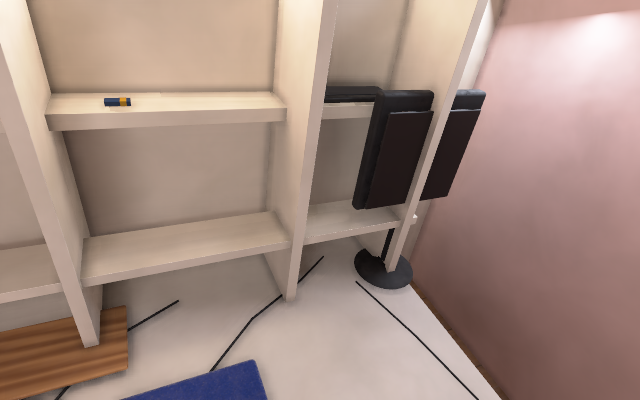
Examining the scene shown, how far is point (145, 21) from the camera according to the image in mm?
1108

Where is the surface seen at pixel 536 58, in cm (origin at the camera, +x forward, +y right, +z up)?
(175.1, 102.2, 66.8)

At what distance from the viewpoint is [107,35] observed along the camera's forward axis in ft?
3.575

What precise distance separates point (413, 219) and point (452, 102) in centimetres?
55.6

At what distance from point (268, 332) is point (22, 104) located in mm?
1082

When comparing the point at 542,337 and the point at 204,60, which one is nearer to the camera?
the point at 204,60

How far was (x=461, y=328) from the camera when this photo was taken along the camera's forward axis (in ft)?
7.986

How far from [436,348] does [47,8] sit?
1.731m

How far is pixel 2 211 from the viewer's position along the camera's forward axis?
1.246 metres

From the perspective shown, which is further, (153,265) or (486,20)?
(486,20)

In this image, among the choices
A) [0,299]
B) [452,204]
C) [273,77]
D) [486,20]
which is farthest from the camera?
[452,204]

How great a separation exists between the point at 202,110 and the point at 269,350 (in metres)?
0.903

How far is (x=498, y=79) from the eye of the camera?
1.949m

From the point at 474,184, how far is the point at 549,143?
50.0 cm

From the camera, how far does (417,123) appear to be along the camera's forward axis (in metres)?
1.367

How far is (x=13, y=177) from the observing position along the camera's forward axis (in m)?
1.201

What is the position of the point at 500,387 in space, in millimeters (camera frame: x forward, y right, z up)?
(2201, 1071, -1112)

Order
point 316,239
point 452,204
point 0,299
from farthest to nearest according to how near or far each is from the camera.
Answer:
point 452,204 → point 316,239 → point 0,299

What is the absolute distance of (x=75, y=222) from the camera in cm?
119.7

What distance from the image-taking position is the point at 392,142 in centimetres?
137.0

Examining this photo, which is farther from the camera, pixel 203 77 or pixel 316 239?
pixel 316 239

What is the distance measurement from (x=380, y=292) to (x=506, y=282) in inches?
32.69

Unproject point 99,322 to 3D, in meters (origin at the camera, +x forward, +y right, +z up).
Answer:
(1.364, -0.811, -0.450)
